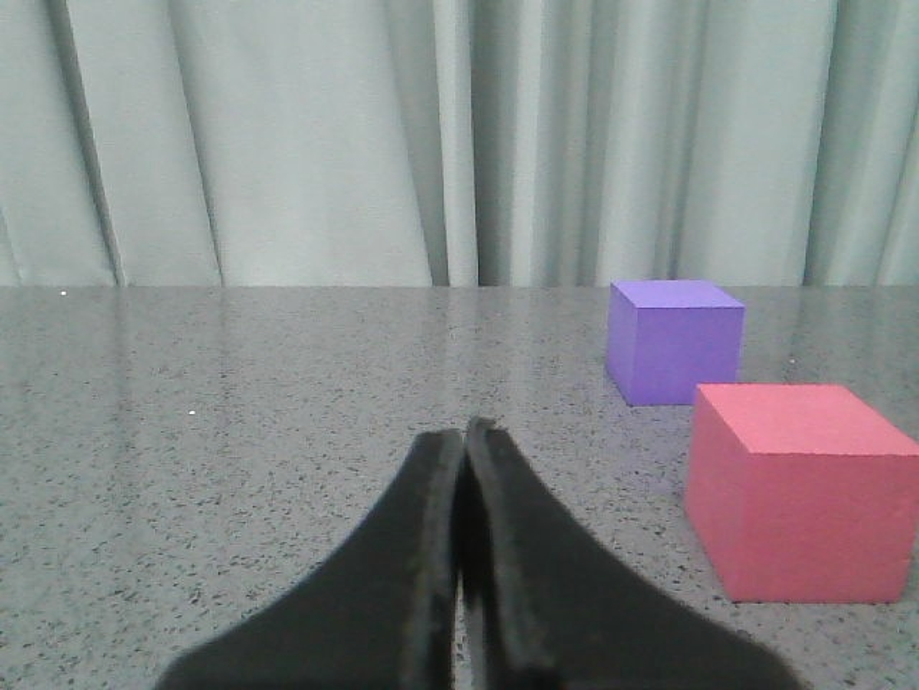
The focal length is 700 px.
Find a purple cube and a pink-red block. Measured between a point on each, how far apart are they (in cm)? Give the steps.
Purple cube: pixel (675, 334), depth ≈ 39.8 cm
Pink-red block: pixel (801, 488), depth ≈ 23.9 cm
Gap in the image plane ≈ 4.7 cm
Depth gap = 39.8 − 23.9 = 15.9 cm
Straight-line distance = √(gap in the image plane² + depth gap²) = √(4.7² + 15.9²) = 16.6 cm
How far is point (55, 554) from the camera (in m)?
0.280
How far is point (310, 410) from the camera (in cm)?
40.6
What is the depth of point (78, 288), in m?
0.667
